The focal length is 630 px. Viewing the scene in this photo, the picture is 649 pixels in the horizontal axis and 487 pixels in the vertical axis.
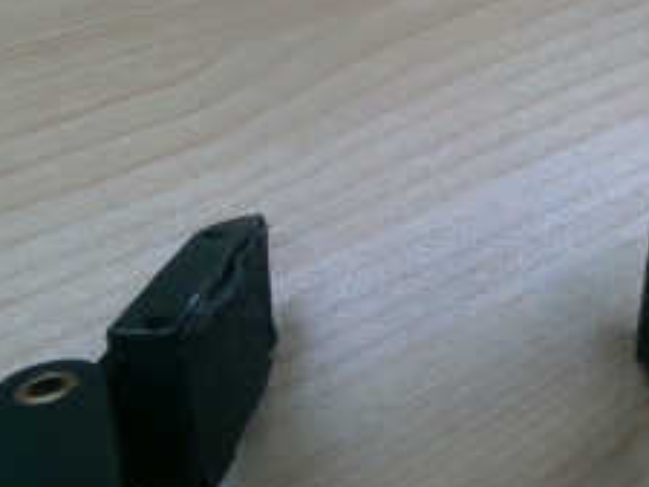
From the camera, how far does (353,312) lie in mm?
110

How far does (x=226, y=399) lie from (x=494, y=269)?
0.055m

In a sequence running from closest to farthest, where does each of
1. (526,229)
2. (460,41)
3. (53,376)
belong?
(53,376)
(526,229)
(460,41)

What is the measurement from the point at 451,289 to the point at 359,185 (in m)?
0.028

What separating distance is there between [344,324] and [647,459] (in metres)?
0.053

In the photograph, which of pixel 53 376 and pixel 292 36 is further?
pixel 292 36

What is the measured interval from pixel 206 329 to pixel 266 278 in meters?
0.028

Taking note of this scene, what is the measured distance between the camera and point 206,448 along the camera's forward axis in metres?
0.072

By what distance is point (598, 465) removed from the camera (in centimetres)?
9.3

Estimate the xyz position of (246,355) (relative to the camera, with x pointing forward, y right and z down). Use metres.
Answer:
(0.084, -0.010, 0.015)

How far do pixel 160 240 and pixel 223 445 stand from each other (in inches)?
2.11

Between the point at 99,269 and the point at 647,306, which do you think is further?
the point at 99,269

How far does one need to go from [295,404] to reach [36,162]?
0.243ft

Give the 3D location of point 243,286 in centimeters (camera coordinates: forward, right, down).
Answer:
(8.3, -1.0, 0.6)

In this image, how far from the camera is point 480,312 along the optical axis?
0.107m

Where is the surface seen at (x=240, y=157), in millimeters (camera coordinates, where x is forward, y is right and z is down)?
(128, -16, -17)

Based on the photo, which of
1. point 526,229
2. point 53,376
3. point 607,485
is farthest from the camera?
point 526,229

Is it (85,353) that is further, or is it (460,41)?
(460,41)

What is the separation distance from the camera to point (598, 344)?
0.102 meters

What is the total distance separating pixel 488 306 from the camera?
0.107m

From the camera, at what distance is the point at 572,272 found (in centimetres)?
10.9

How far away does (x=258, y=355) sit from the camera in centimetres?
9.6

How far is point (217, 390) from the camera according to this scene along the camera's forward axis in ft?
0.247
